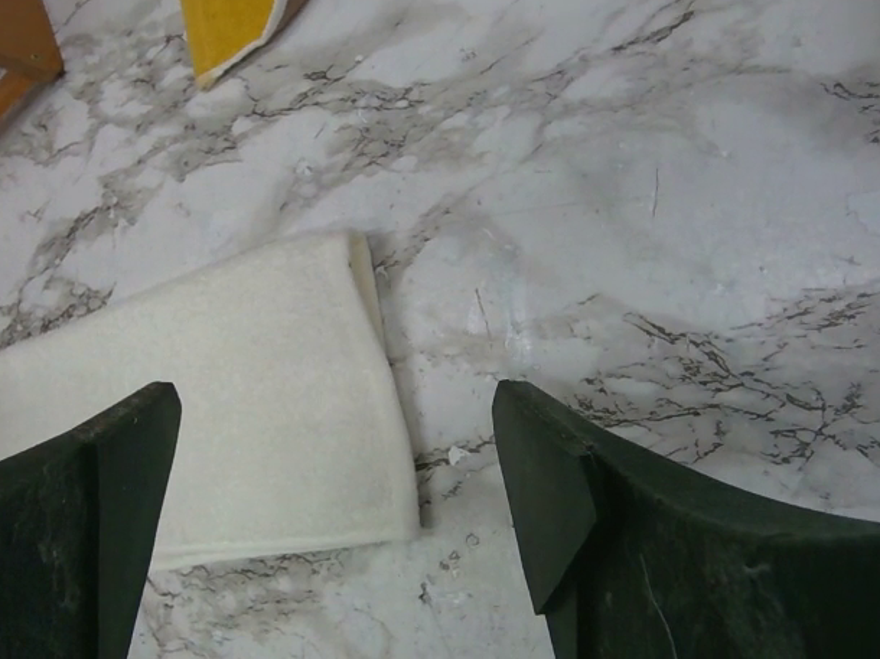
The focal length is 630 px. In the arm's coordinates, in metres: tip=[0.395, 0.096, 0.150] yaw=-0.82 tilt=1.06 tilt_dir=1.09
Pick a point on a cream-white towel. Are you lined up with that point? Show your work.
Cream-white towel: pixel (256, 333)
Going straight down, the gripper lands at: (507, 383)
Gap right in the picture ≈ -0.135 m
Gap up in the picture ≈ 0.026 m
Picture right, in the arm's axes = (cos(yaw), sin(yaw)) = (cos(-0.82), sin(-0.82)) = (0.682, -0.731)
Picture up, in the arm's axes = (-sin(yaw), cos(yaw)) = (0.731, 0.682)
Move = gap right × picture right + gap up × picture up = -0.135 × (0.682, -0.731) + 0.026 × (0.731, 0.682) = (-0.073, 0.116) m
Goal = tip + move = (0.395, 0.096) + (-0.073, 0.116) = (0.322, 0.212) m
Distance to move = √((-0.073)² + 0.116²) = 0.137 m
Lined up (within 0.02 m)? 0.137 ≥ 0.02, so no
